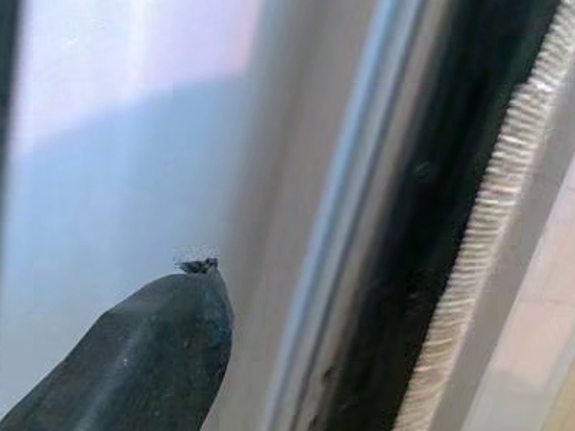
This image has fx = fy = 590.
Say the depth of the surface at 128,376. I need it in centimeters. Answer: 7.0
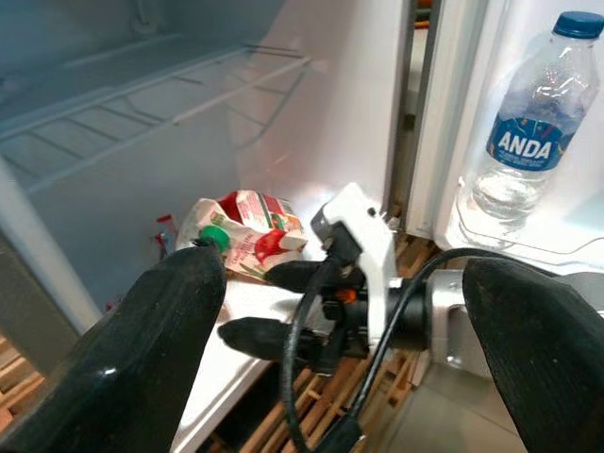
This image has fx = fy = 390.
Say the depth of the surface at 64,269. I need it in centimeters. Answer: 17.6
